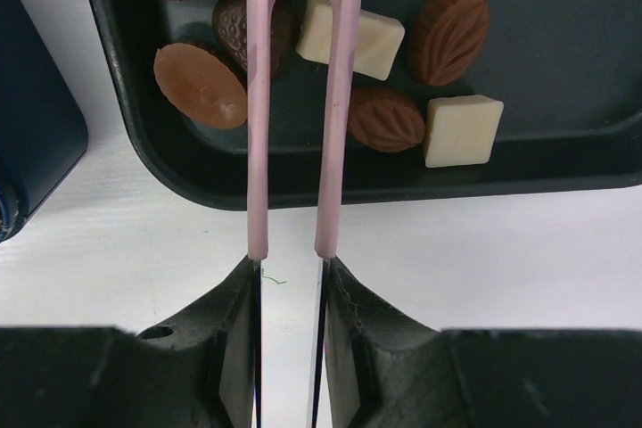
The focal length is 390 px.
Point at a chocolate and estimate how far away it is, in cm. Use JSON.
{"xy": [450, 30], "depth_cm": 13.5}
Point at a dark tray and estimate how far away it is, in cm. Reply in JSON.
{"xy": [576, 61], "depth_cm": 15.9}
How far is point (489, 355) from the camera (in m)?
0.03
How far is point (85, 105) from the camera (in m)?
0.15
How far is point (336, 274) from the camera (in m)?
0.11
